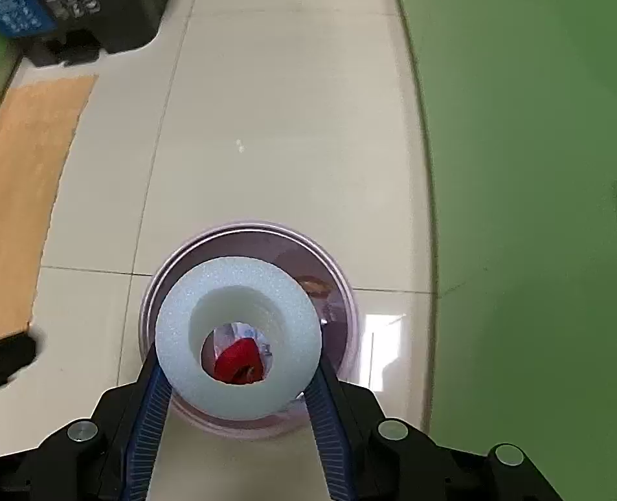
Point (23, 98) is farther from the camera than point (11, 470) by six hundred forty millimetres.
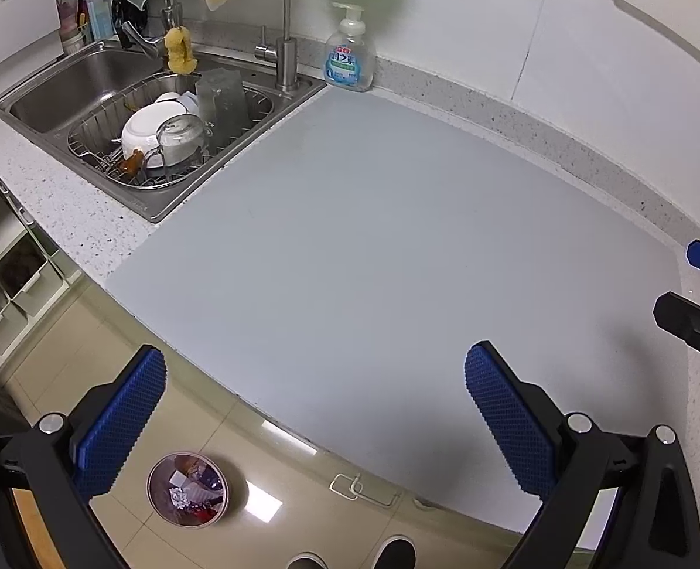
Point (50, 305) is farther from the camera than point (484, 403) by nine hundred millimetres.
